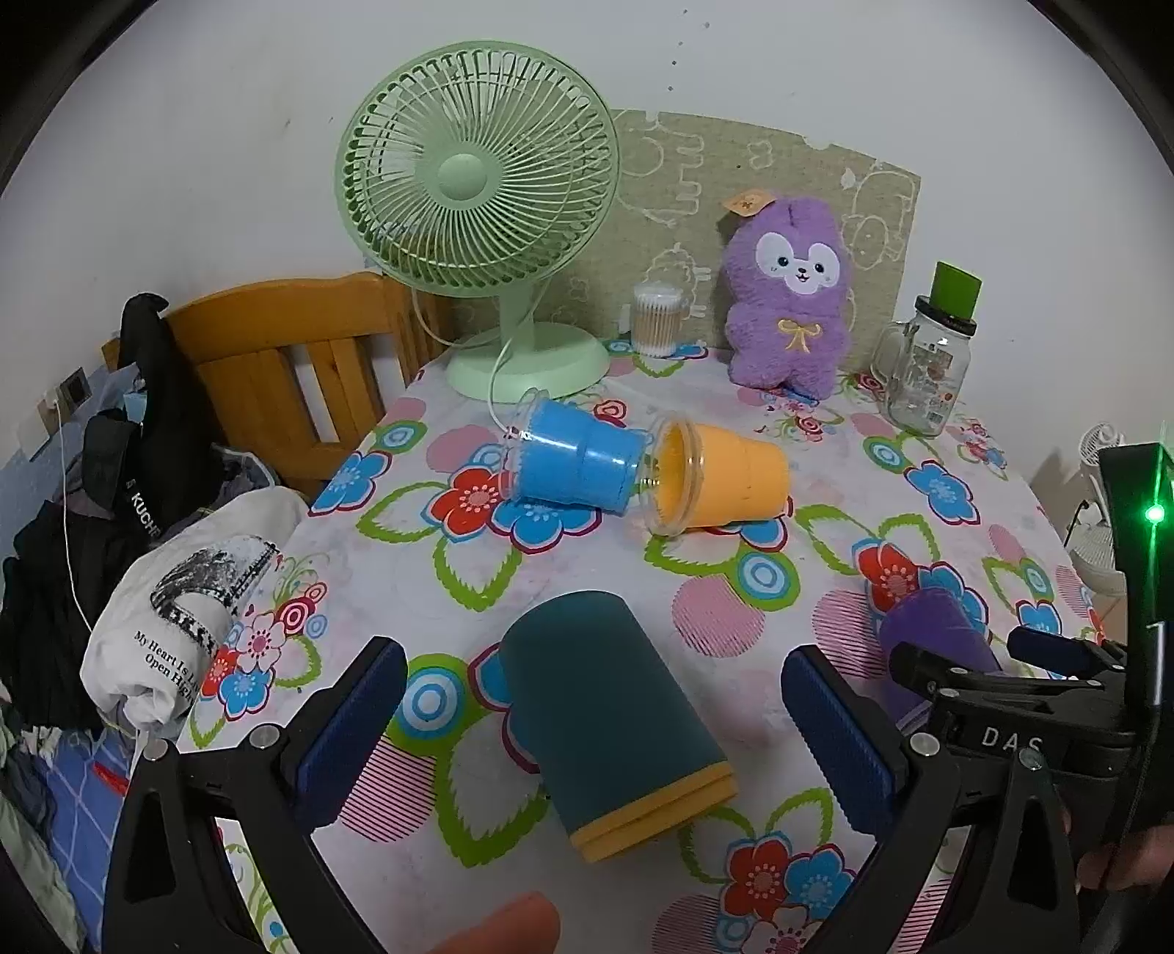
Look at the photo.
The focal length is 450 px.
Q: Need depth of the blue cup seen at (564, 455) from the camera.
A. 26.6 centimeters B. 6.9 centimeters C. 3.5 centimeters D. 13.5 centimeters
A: A
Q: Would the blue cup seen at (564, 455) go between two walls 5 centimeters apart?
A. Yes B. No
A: B
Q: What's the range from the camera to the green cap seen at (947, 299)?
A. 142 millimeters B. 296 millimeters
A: B
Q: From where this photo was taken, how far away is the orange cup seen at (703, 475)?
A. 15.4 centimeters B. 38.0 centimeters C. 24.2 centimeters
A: C
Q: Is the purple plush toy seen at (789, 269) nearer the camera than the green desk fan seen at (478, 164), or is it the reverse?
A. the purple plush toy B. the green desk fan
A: B
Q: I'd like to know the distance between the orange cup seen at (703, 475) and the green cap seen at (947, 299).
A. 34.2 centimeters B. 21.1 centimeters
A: A
